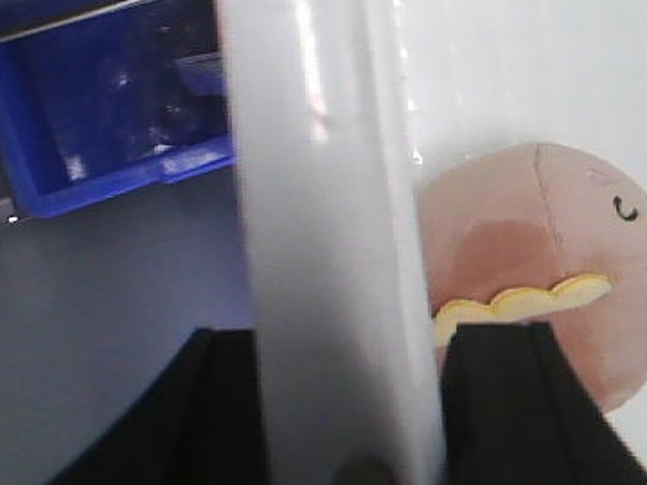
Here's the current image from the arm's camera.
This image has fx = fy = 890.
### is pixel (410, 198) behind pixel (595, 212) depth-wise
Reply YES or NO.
NO

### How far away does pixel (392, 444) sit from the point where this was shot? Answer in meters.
approximately 0.076 metres

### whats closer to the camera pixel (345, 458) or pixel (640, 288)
pixel (345, 458)

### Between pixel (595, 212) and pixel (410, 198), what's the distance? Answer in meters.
approximately 0.214 metres

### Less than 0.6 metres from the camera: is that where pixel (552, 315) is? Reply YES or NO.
YES

